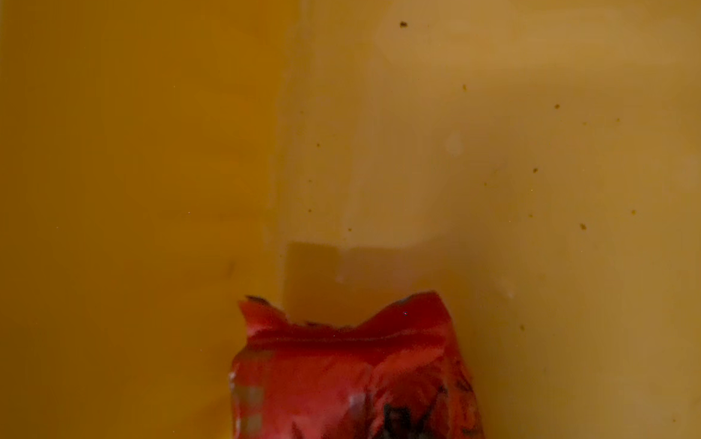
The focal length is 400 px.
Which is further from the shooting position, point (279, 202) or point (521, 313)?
point (279, 202)

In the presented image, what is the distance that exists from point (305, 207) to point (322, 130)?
2.1 cm

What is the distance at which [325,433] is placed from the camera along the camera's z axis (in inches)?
3.41

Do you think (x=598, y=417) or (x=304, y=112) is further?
(x=304, y=112)

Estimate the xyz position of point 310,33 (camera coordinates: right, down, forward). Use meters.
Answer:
(-0.010, -0.048, 0.115)

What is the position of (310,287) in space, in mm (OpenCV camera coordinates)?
(-11, 18, 118)

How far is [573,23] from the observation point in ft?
0.301

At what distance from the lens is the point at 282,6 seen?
116 millimetres

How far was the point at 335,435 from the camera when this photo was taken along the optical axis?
0.282ft

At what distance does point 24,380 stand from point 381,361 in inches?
2.42

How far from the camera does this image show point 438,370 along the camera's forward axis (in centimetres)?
8.4

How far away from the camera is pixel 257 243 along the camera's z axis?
4.66 inches

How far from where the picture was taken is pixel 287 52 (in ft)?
0.385

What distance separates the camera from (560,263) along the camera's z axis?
0.093 m

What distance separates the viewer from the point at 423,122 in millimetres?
107

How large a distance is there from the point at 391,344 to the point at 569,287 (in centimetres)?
4.5

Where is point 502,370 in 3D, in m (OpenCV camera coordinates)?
(0.039, 0.036, 0.098)

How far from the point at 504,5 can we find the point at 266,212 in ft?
0.269

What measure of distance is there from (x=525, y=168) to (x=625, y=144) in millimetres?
23

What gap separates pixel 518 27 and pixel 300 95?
0.199ft

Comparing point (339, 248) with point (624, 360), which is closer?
point (624, 360)
